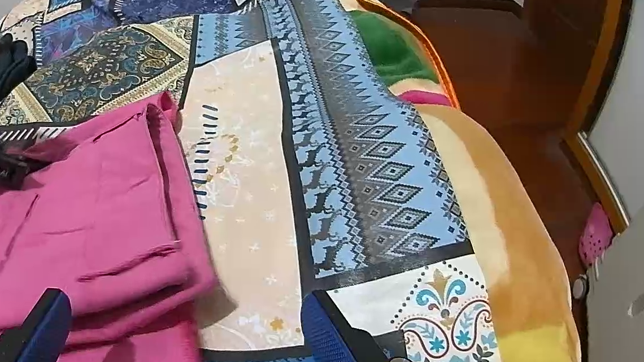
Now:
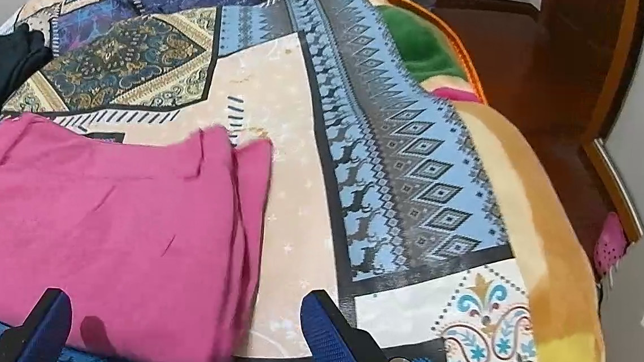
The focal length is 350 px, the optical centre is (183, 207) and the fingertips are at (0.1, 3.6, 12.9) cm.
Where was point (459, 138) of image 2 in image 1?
[421, 141]
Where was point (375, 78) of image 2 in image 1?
[345, 83]
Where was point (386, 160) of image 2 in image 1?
[348, 164]
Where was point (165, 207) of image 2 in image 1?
[140, 213]
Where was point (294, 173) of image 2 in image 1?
[261, 178]
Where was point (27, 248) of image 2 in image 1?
[16, 253]
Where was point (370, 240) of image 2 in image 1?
[332, 240]
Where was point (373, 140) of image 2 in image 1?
[336, 144]
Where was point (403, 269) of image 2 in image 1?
[362, 266]
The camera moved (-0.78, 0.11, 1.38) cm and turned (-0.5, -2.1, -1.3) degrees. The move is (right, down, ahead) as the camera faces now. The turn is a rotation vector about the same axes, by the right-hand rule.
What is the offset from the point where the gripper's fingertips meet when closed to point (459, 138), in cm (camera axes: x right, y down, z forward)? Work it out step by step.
Same point in image 1: (421, 141)
Lens distortion: too large to triangulate
Depth by eye ≈ 13.8 cm
Right of the camera ≈ 14.5 cm
Down from the camera ≈ -3.6 cm
From the fingertips = (right, down, depth) - fingertips = (14.5, -3.6, 13.8) - (0.1, 3.6, 12.9) = (14.4, -7.2, 0.9) cm
Would closing now pinch that exact spot? no
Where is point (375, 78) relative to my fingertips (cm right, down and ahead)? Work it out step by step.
Same point in image 1: (345, 83)
Lens distortion: too large to triangulate
Depth by eye ≈ 23.3 cm
Right of the camera ≈ 15.3 cm
Down from the camera ≈ -10.2 cm
From the fingertips = (right, down, depth) - fingertips = (15.3, -10.2, 23.3) - (0.1, 3.6, 12.9) = (15.2, -13.8, 10.4) cm
Would closing now pinch that exact spot? no
